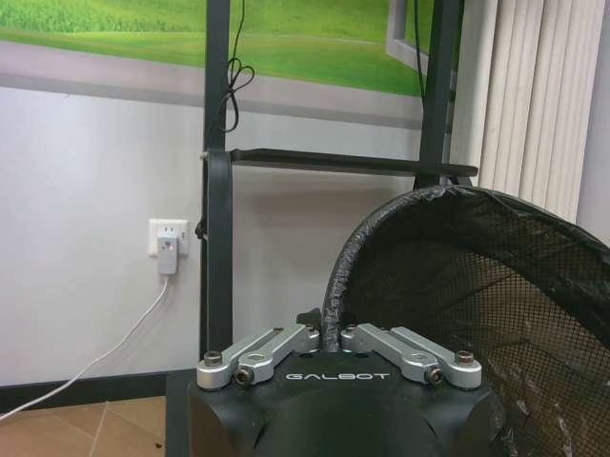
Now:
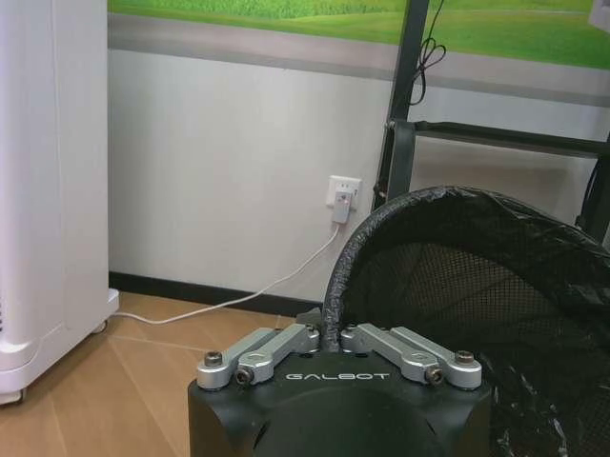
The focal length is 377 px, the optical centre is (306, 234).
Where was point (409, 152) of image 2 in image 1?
[227, 185]
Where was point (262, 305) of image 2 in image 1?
[82, 394]
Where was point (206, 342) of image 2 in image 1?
out of view
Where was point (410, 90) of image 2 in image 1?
[222, 116]
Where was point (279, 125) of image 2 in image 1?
[72, 163]
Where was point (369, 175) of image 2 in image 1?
[195, 214]
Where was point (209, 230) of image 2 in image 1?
out of view
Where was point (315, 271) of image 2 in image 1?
[147, 337]
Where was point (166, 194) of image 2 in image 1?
out of view
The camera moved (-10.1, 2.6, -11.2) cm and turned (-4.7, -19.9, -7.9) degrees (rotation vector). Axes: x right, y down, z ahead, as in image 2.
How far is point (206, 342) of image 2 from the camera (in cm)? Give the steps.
In image 1: out of view, so can't triangulate
Depth by eye ≈ 94.5 cm
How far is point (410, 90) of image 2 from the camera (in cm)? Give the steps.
In image 1: (222, 116)
Lens distortion: small
Without the rotation = (222, 116) rotated by (4.7, 19.9, 7.9) degrees = (373, 81)
Shift in x = 373 − 410 = -37 px
Pixels from centre = 373 − 306 = 67 px
Depth = (focal length × move right − pixels from centre × move ahead) ÷ shift = (377 × (-10.1) − 67 × (-11.2)) ÷ (-37) = (-3807.7 − (-750.4)) ÷ (-37) = -3057.3 ÷ (-37) = 82.6 cm
